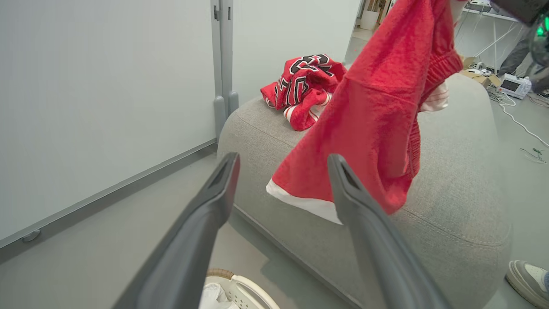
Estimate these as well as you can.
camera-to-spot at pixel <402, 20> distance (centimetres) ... 15.4
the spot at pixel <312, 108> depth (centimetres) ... 42.2
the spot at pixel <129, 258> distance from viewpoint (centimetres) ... 52.8
